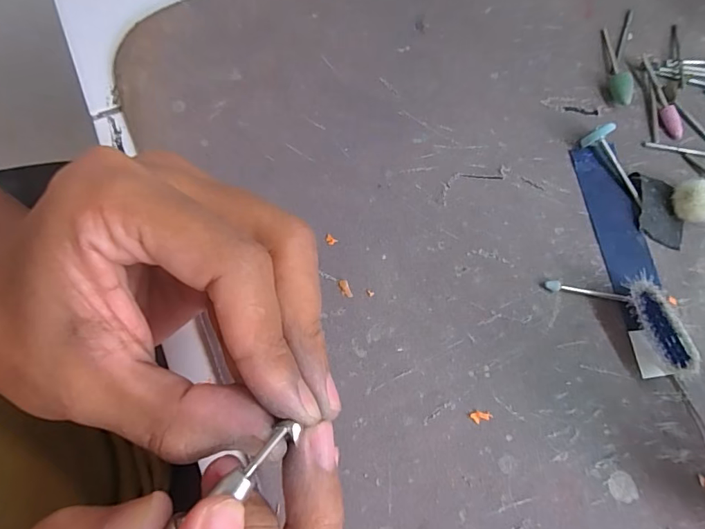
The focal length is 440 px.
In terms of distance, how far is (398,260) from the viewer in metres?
0.188

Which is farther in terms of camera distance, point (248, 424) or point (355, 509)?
point (355, 509)

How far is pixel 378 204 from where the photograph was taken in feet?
0.637

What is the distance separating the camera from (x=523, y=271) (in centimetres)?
18.9

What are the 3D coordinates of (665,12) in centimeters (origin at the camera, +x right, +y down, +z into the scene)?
(16.2, -13.0, 22.8)

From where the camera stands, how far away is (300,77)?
0.210 metres

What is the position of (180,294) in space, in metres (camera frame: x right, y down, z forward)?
(-0.061, 0.011, 0.157)

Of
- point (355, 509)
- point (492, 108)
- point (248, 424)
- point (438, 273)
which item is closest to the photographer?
point (248, 424)

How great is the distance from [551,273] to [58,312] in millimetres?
178

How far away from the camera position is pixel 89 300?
11.6 cm

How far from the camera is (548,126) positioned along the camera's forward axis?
20.8 centimetres

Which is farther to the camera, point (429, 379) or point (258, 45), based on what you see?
point (258, 45)

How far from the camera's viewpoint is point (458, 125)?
0.205 meters

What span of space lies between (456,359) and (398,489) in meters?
0.054

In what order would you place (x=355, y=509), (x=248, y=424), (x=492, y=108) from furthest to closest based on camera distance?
(x=492, y=108) → (x=355, y=509) → (x=248, y=424)

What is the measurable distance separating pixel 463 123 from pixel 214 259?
5.78 inches

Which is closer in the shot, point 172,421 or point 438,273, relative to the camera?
point 172,421

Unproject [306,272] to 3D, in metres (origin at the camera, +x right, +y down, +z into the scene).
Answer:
(-0.013, 0.002, 0.121)

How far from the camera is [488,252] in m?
0.190

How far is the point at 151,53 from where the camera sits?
0.681ft

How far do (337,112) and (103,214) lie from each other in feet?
0.417

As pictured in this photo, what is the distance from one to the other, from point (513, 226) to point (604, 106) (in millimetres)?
78
